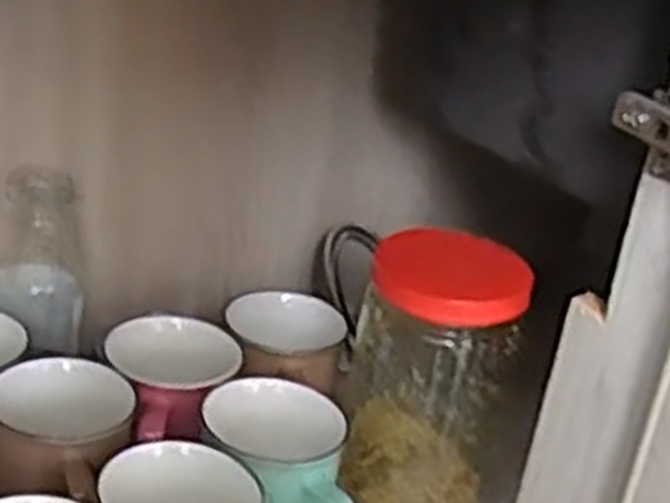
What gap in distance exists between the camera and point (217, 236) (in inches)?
32.32

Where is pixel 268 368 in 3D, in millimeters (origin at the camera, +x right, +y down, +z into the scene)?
(-44, 76, 702)

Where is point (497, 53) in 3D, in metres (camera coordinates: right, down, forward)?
(0.095, -0.116, 0.637)

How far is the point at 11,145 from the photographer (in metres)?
0.687

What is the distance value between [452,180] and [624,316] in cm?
35.5

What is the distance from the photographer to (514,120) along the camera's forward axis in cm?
64.8

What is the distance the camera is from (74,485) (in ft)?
1.846

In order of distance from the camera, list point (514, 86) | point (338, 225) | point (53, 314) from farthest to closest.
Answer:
point (338, 225), point (53, 314), point (514, 86)

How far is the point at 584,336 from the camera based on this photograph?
0.585m

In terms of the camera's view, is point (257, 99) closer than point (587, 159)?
No

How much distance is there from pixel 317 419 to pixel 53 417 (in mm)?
155

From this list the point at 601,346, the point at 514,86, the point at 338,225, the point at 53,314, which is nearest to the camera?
the point at 601,346

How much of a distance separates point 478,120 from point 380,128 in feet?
0.630

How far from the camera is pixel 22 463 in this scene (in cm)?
58.6

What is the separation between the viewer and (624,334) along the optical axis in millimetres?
566

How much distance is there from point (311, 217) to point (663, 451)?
15.72 inches

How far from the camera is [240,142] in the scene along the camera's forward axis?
0.799m

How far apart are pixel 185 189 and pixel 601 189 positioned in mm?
310

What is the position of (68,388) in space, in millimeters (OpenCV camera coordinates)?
(-153, 79, 608)

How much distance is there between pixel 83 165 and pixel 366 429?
0.264 m

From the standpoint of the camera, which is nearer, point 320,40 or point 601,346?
point 601,346

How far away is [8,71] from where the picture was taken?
25.42 inches

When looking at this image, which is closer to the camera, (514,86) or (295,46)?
(514,86)
